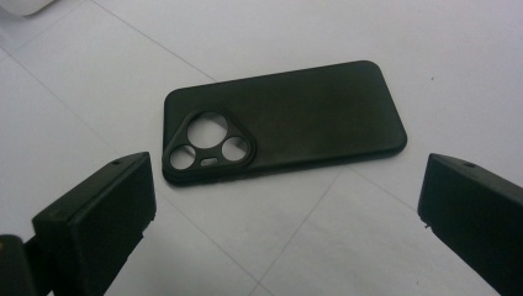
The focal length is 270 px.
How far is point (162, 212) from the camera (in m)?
0.179
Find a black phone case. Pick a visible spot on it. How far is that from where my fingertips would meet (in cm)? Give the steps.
Where the fingertips would meet: at (282, 163), depth ≈ 11.2 cm
Black phone case: at (312, 117), depth ≈ 18.8 cm
Ahead = object depth - fingertip depth = 18.8 - 11.2 = 7.6 cm
Right of the fingertips ≈ 2.7 cm
Down from the fingertips ≈ -2.7 cm
Straight-line distance = sqrt(ahead^2 + right^2 + down^2) = sqrt(7.6^2 + 2.7^2 + (-2.7)^2) = 8.5 cm
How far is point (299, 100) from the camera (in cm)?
19.5
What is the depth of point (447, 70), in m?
0.205
